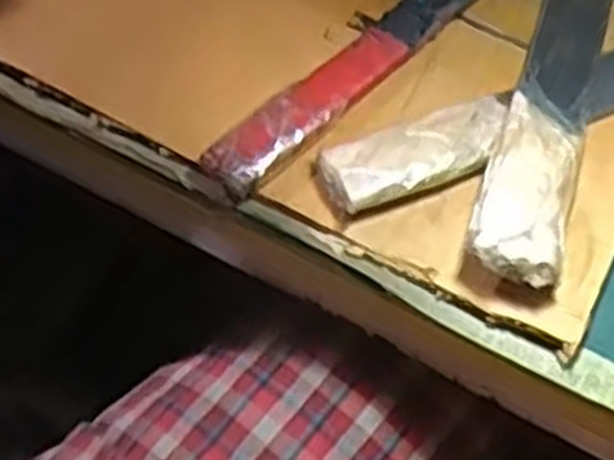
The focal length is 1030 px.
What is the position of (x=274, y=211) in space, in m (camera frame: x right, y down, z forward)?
(-0.012, -0.007, 0.399)

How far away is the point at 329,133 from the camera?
407mm

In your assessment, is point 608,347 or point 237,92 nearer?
point 608,347

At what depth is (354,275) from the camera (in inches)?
15.54

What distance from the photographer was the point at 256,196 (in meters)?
0.399

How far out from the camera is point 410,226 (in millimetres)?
391

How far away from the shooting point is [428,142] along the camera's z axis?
39.4cm

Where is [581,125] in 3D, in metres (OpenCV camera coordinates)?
(0.110, -0.042, 0.404)

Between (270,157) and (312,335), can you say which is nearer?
(270,157)

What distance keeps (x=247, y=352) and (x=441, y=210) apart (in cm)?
11.5

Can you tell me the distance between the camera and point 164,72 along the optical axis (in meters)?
0.433

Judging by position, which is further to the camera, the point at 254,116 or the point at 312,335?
the point at 312,335

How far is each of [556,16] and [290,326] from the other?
177mm

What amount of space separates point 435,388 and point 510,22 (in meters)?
0.162

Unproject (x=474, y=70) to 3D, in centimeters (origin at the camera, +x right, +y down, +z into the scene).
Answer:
(7.1, -6.8, 43.0)

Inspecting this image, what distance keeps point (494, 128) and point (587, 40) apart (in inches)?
2.69

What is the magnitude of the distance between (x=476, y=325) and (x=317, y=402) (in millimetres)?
90

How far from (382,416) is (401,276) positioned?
0.260 feet

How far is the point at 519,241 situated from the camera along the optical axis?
361 millimetres

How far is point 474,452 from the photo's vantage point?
0.469 meters

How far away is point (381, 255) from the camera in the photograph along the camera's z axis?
38.6cm
